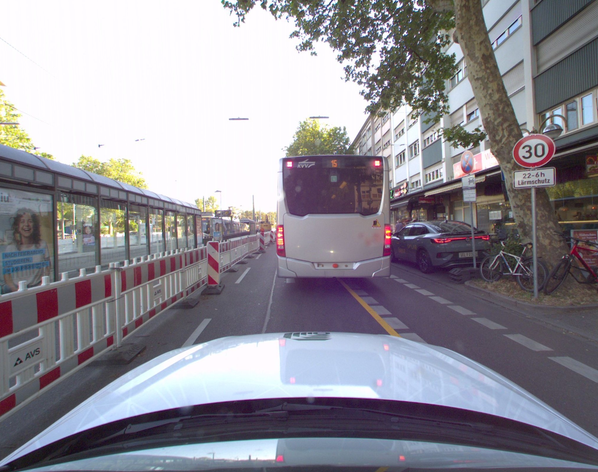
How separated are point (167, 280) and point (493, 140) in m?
6.92

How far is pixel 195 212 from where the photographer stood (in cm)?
1569

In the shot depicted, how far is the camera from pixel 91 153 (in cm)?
277

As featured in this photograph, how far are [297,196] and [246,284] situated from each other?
2.87m

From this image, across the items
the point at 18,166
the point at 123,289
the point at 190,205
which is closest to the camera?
the point at 123,289

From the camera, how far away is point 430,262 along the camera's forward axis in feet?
27.8

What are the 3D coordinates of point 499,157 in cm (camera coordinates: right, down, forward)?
(415, -162, 579)

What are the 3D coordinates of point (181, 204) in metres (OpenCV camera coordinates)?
(-5.63, -1.52, 13.71)

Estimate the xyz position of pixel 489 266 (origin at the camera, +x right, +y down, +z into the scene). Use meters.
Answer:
(4.44, 0.68, 6.60)

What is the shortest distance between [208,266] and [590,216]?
67.2 ft

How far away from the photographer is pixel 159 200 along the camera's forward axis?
35.5ft

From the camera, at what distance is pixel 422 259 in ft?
29.2

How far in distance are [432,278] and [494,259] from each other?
178cm

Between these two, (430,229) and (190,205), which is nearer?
(430,229)

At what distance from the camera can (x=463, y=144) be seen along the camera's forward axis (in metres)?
6.70

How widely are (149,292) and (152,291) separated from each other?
0.31 feet

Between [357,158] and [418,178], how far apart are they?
20.5 m

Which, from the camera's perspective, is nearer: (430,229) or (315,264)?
(315,264)

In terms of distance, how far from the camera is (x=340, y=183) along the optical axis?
6122 mm

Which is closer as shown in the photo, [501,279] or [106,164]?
[501,279]

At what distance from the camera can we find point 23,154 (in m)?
5.42

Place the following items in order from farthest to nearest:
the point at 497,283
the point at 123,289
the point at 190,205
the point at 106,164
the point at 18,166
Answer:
the point at 106,164 > the point at 190,205 > the point at 497,283 > the point at 18,166 > the point at 123,289

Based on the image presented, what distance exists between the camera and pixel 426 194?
1767 cm
